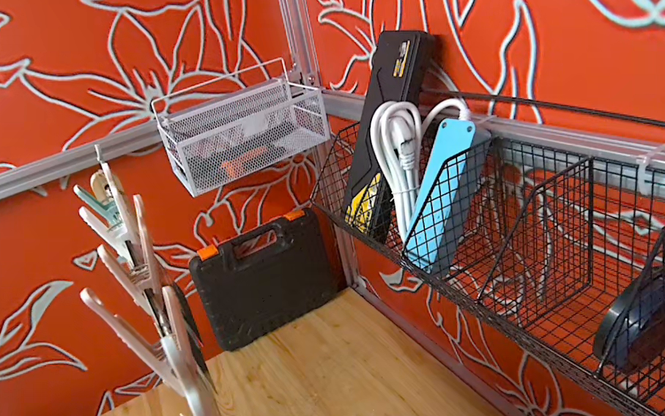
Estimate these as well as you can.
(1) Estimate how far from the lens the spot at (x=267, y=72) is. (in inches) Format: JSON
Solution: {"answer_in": 36.5}
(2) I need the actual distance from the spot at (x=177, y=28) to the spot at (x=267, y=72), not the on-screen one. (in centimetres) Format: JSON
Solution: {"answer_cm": 17.2}
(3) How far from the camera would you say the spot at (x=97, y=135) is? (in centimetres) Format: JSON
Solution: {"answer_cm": 81.3}
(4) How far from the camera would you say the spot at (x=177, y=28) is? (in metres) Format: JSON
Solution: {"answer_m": 0.834}
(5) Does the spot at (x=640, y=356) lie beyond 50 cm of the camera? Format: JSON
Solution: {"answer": false}
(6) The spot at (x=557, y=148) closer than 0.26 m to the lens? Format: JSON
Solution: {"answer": false}
